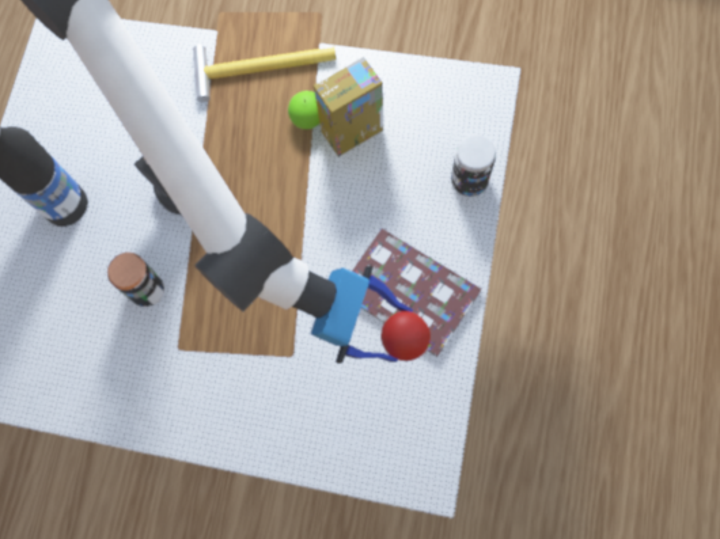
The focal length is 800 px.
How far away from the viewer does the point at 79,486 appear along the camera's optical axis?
1.94 metres

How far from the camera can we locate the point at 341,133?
140.2 cm

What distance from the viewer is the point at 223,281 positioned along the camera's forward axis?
0.90 meters

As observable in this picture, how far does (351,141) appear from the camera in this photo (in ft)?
4.76

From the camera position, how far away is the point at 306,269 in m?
0.95

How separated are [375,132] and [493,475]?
0.90 m

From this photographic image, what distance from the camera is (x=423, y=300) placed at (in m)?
1.38

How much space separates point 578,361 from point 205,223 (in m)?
1.32

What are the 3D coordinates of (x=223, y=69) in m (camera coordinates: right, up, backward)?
(-0.259, 0.380, -1.515)

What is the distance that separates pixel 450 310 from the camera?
137.0 cm

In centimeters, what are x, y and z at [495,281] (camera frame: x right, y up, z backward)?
(34.0, -3.1, -205.3)

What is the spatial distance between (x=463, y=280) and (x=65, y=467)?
1173 millimetres

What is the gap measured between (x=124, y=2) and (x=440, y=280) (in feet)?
4.96

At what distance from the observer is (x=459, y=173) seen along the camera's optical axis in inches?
53.89

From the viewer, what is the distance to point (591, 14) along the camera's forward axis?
7.434 ft

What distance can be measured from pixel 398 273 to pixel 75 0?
2.391 ft

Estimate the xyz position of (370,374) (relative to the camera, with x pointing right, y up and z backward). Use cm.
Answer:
(1.7, -17.7, -135.9)
